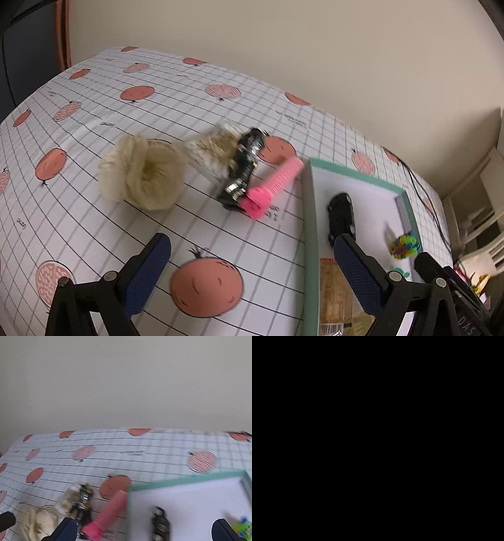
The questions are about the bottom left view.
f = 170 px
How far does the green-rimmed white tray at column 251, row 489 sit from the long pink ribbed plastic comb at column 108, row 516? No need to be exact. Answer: 264mm.
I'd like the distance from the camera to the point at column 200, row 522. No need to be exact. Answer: 221mm.
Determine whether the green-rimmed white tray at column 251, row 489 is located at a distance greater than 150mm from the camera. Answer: Yes.
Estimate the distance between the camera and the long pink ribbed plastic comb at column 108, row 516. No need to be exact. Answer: 259mm.
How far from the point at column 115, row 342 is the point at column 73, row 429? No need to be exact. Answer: 383mm.
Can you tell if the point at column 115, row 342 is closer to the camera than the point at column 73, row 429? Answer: Yes.
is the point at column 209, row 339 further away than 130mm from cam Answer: Yes.
